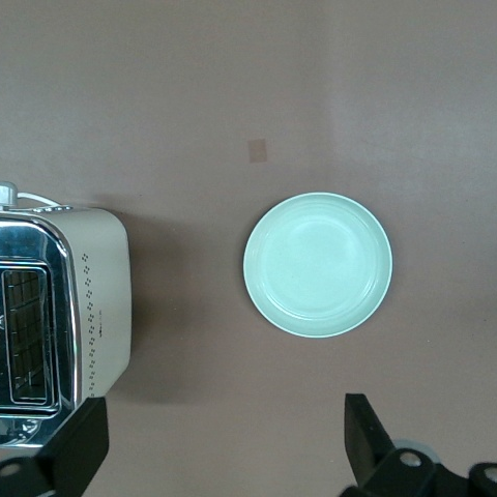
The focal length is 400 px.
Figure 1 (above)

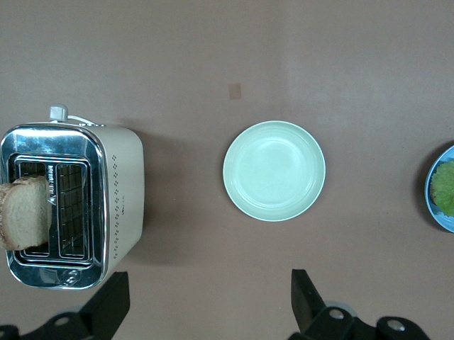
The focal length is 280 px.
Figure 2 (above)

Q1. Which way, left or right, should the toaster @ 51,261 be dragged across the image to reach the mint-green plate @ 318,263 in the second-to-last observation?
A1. right

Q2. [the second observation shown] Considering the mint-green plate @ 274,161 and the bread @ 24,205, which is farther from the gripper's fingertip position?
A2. the mint-green plate

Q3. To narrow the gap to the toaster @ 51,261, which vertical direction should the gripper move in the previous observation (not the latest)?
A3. up

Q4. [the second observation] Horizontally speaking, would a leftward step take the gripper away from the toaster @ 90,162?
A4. no

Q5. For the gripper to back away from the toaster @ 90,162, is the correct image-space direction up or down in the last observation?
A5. down

